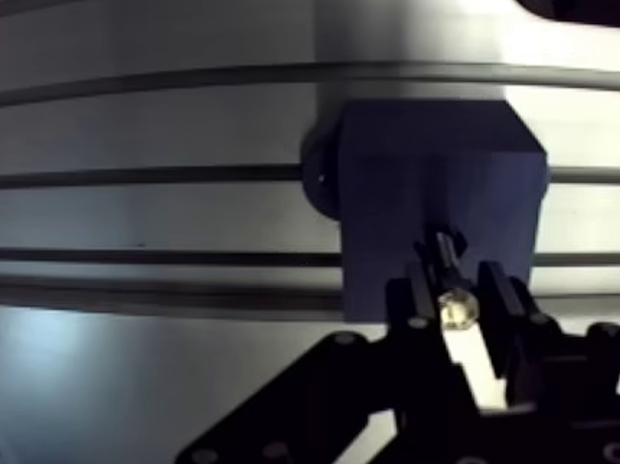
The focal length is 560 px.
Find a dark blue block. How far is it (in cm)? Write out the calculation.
Location: (440, 170)
Edge pixels: (333, 220), (545, 157)
Size in pixels = sqrt((545 - 333)^2 + (220 - 157)^2) = 221 px
Physical size: about 7.9 cm
Distance = focal length * physical size / size in pixels = 560 * 7.9 / 221 = 20.0 cm
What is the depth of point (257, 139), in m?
0.262
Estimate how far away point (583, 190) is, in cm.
26.8
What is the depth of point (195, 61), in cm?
24.4
